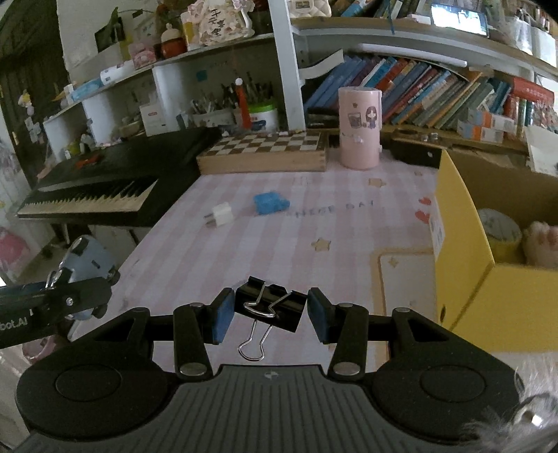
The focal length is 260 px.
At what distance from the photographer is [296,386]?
0.051 metres

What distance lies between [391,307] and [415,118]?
0.579m

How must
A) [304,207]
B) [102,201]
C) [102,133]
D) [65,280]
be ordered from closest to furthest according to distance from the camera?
1. [65,280]
2. [304,207]
3. [102,201]
4. [102,133]

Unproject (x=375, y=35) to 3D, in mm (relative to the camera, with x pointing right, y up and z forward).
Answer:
(295, 545, 527)

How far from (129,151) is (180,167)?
0.990 feet

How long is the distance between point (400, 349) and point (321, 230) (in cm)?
30.1

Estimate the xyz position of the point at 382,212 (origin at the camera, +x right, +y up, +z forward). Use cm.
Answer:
(17.3, 3.0, 37.4)

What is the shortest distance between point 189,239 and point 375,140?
1.265ft

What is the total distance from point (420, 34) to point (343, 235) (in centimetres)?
59.2

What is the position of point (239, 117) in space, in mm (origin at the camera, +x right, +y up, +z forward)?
(-96, 365, 781)

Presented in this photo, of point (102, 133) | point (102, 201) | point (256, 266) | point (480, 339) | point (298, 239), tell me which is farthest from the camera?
point (102, 133)

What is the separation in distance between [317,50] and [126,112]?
0.848m

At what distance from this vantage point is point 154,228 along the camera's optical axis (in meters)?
0.431

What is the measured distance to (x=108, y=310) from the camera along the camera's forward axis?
29.0 cm

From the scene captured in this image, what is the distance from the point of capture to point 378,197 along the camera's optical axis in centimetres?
40.6

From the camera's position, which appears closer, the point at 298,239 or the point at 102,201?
the point at 298,239

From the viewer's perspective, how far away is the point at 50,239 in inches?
72.59

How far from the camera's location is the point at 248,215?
41.8cm

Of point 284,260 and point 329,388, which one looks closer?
point 329,388

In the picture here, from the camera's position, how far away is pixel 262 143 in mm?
556

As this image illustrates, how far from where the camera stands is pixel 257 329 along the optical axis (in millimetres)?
251

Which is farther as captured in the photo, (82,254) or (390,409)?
(82,254)

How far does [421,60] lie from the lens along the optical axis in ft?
1.555
